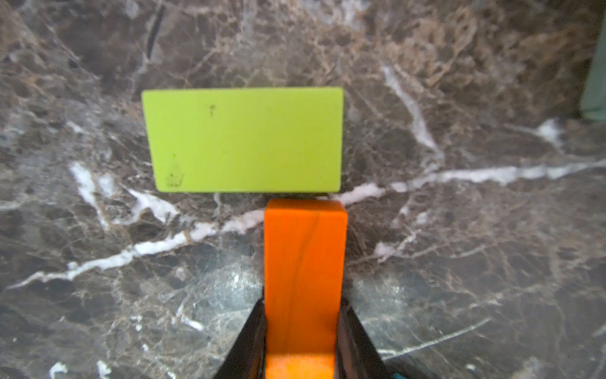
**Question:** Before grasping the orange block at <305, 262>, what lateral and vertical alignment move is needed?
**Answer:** 0.0 inches right; 1.3 inches up

